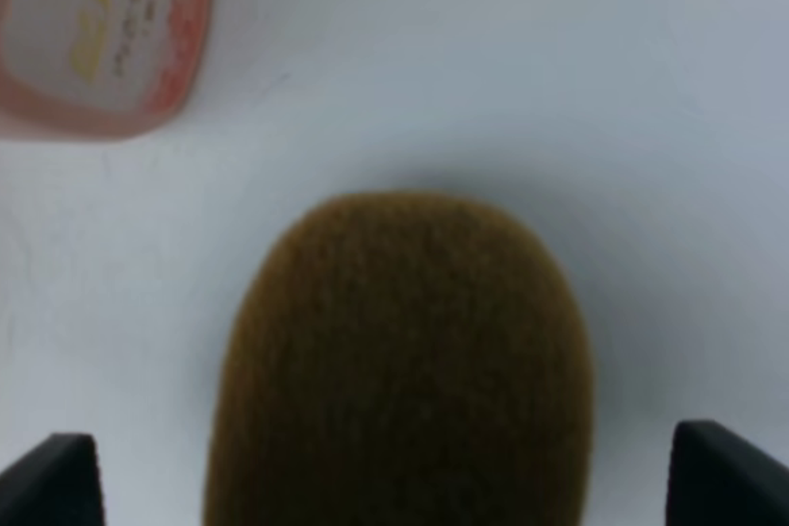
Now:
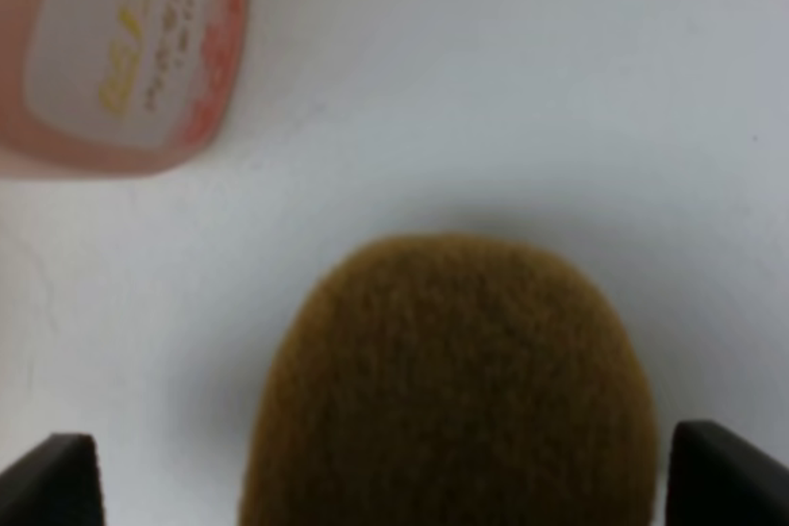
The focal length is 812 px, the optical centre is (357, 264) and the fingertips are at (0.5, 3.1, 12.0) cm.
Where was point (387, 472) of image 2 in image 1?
[341, 401]
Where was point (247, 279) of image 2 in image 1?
[217, 241]
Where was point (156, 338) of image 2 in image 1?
[131, 302]
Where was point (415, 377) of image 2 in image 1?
[365, 316]
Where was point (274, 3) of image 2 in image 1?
out of view
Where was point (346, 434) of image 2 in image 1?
[304, 373]
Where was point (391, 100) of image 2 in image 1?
[351, 69]
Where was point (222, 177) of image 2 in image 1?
[190, 143]
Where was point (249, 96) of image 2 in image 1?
[216, 67]
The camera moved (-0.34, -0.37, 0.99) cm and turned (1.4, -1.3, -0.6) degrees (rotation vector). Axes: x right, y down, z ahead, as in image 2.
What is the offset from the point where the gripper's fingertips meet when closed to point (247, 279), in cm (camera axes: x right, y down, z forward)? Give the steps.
Match in image 1: (217, 241)
Lens distortion: small
With the camera's turn undone = (217, 241) rotated by (-1.4, 1.3, 0.6) degrees = (236, 260)
Parallax in y = 260 − 279 = -19 px
Pixels from centre = 260 − 264 = -4 px
Depth = (focal length × move down − pixels from centre × move ahead) ÷ parallax = (812 × (-0.37) − (-4) × 0.99) ÷ (-19) = (-300.44 − (-3.96)) ÷ (-19) = -296.48 ÷ (-19) = 15.6 cm
Right of the camera = (x − centre x) × depth ÷ focal length = (247 − 357) × 15.6 ÷ 812 = -2.1 cm
Down from the camera = (y − centre y) × depth ÷ focal length = (279 − 264) × 15.6 ÷ 812 = 0.3 cm
Offset = (right, down, depth) − fingertips = (-2.1, 0.3, 15.6) − (0.5, 3.1, 12.0) = (-2.6, -2.8, 3.6) cm
Between the fingers? no
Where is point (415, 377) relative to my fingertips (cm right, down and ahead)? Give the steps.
Match in image 1: (365, 316)
Lens distortion: small
With the camera's turn undone = (365, 316) rotated by (-1.4, 1.3, 0.6) degrees = (383, 336)
Parallax in y = 336 − 377 = -41 px
Pixels from centre = 336 − 264 = 72 px
Depth = (focal length × move down − pixels from centre × move ahead) ÷ parallax = (812 × (-0.37) − 72 × 0.99) ÷ (-41) = (-300.44 − 71.28) ÷ (-41) = -371.72 ÷ (-41) = 9.1 cm
Right of the camera = (x − centre x) × depth ÷ focal length = (415 − 357) × 9.1 ÷ 812 = 0.6 cm
Down from the camera = (y − centre y) × depth ÷ focal length = (377 − 264) × 9.1 ÷ 812 = 1.3 cm
Offset = (right, down, depth) − fingertips = (0.6, 1.3, 9.1) − (0.5, 3.1, 12.0) = (0.1, -1.8, -2.9) cm
Between the fingers? no
